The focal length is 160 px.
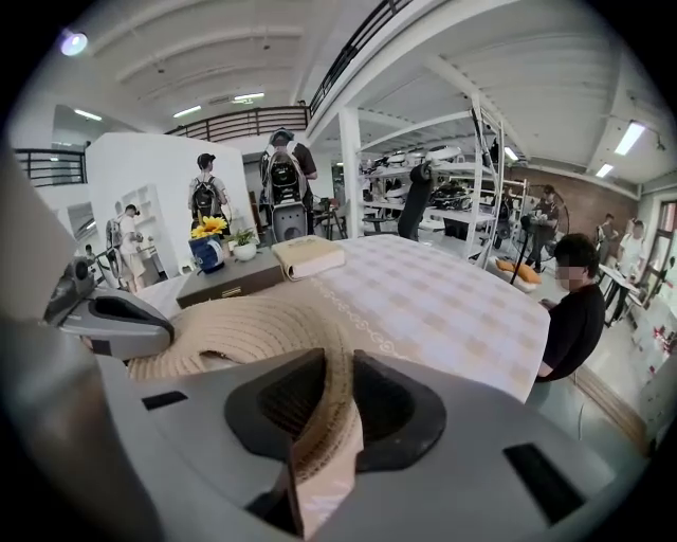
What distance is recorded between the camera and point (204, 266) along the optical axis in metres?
0.323

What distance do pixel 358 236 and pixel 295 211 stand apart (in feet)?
5.504

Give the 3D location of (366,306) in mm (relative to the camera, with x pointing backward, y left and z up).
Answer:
(-271, -47, -57)

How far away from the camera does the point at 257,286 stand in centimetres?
33.0

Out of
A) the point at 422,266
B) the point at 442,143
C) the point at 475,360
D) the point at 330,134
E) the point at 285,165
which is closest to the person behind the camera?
the point at 475,360

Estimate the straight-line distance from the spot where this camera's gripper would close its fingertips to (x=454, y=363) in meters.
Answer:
0.164

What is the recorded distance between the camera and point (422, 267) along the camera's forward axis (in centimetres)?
38.2

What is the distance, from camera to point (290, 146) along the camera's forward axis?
1.118m

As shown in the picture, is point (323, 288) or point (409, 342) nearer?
point (409, 342)

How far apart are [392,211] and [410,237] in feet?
5.736

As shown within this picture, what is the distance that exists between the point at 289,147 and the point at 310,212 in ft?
1.960

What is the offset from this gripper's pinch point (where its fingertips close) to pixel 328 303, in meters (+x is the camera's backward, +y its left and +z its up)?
(-0.181, 0.013, -0.002)

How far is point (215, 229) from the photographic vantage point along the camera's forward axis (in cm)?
35.1

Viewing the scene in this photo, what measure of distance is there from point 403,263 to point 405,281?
9.6cm

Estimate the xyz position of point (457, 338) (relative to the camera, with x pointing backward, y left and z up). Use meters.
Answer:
(-0.185, -0.165, -0.091)

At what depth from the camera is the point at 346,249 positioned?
0.539 metres

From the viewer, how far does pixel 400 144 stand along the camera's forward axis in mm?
1754

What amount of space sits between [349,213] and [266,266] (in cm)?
260.1

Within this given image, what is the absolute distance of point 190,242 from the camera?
292 mm

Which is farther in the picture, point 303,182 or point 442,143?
point 442,143

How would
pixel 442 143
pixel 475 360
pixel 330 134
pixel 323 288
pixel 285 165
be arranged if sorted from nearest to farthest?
1. pixel 475 360
2. pixel 323 288
3. pixel 285 165
4. pixel 442 143
5. pixel 330 134

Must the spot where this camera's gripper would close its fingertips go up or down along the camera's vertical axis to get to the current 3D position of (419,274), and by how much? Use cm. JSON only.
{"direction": "up", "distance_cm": 5.0}

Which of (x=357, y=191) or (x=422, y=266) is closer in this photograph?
(x=422, y=266)

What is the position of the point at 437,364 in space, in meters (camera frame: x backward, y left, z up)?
(-0.159, -0.117, -0.109)

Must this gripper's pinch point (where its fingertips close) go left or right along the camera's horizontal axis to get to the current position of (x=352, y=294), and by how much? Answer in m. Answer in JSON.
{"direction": "right", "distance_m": 0.033}

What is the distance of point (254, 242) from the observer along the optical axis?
1.274 ft

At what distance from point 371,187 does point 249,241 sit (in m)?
2.866
